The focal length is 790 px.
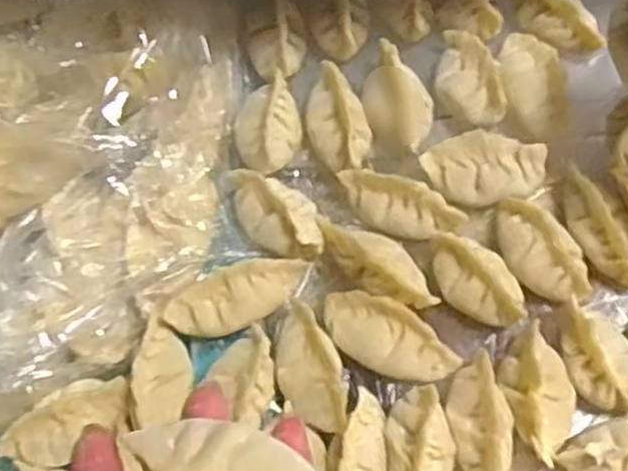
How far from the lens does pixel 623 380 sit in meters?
0.335

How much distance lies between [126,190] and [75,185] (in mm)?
34

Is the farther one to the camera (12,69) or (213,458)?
(12,69)

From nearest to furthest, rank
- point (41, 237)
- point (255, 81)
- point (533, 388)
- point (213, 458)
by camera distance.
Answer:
point (213, 458)
point (533, 388)
point (41, 237)
point (255, 81)

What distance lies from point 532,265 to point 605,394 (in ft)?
0.216

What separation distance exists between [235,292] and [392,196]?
8.5cm

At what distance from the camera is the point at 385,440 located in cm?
34.3

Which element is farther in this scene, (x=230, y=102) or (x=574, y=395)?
(x=230, y=102)

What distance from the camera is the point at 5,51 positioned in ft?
1.233

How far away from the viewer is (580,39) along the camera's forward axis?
392mm

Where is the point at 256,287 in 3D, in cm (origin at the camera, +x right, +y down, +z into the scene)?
(-2.6, 2.4, 36.8)

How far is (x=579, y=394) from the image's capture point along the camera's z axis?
1.128 ft

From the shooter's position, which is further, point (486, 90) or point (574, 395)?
point (486, 90)

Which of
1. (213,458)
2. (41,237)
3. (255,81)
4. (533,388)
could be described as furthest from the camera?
(255,81)

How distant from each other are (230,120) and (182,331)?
10.7 centimetres

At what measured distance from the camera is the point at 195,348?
380mm

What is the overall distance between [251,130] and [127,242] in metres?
0.078

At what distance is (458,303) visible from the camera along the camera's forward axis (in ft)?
1.187

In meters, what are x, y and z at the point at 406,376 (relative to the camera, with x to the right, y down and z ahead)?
(0.042, 0.063, 0.354)

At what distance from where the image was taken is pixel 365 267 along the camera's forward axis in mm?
364

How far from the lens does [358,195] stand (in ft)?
1.241

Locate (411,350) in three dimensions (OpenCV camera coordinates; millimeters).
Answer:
(44, 52, 354)

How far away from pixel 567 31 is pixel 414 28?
7.9cm
